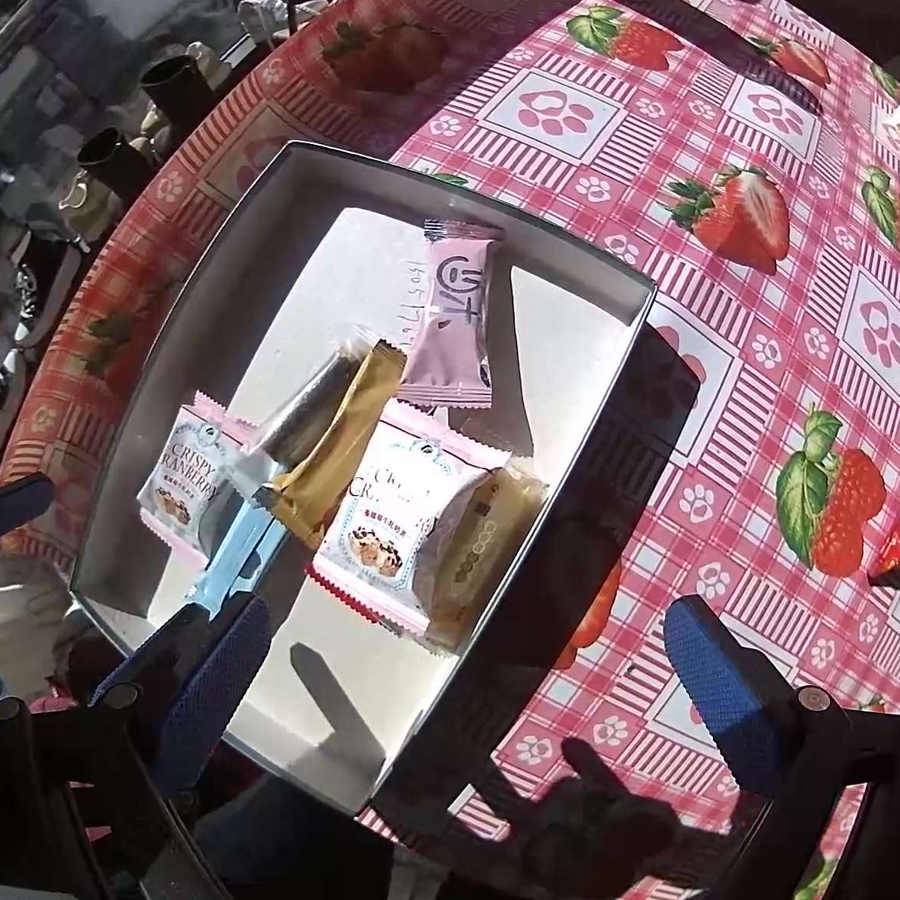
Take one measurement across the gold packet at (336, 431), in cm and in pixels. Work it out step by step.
True size ≈ 9.7 cm
Opposite edges: (288, 529), (381, 341)
Size in pixels = sqrt((381 - 288)^2 + (529 - 341)^2) = 210 px
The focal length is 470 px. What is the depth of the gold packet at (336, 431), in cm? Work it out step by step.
Depth = focal length * true size / size in pixels = 470 * 9.7 / 210 = 21.7 cm
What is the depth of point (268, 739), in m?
0.205
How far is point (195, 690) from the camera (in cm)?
6.7
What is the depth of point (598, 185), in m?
0.221
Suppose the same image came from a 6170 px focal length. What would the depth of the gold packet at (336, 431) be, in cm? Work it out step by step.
Depth = focal length * true size / size in pixels = 6170 * 9.7 / 210 = 285.0 cm
